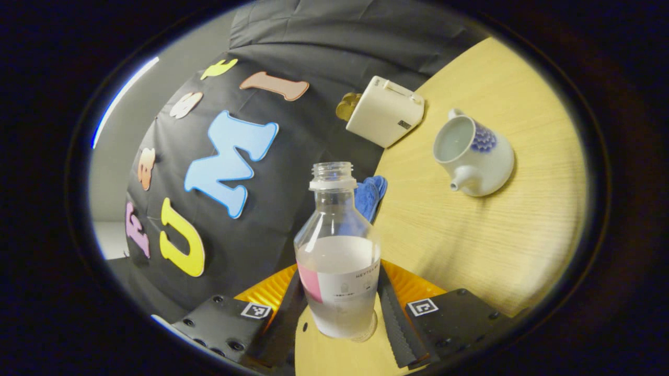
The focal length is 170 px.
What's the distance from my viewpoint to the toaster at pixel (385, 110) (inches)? 14 inches
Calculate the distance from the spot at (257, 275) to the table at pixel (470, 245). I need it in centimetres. 66 centimetres
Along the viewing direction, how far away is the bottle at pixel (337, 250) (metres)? 0.09 metres
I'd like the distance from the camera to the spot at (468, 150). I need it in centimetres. 10 centimetres
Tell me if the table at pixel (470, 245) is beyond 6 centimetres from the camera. Yes
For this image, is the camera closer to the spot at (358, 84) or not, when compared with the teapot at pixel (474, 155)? No
